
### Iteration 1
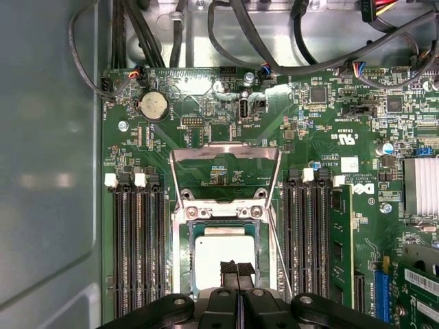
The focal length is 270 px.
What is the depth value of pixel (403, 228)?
~200 millimeters

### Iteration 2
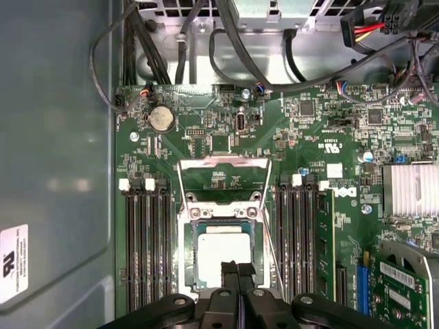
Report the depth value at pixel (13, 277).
~117 millimeters
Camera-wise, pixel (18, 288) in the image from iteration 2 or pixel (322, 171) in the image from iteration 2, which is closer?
pixel (18, 288) in the image from iteration 2
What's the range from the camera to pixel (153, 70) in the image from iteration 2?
~241 millimeters

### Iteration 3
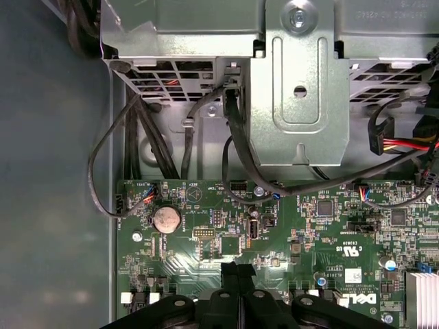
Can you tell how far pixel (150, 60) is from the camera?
~135 millimeters
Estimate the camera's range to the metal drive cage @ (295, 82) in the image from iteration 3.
~130 millimeters
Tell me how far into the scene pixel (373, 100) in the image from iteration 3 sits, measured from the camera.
~211 millimeters
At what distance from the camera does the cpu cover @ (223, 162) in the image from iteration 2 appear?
~223 millimeters
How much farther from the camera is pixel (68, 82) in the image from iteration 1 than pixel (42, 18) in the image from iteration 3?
34 millimeters
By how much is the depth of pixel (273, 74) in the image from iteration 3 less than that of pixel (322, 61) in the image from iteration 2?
116 millimeters
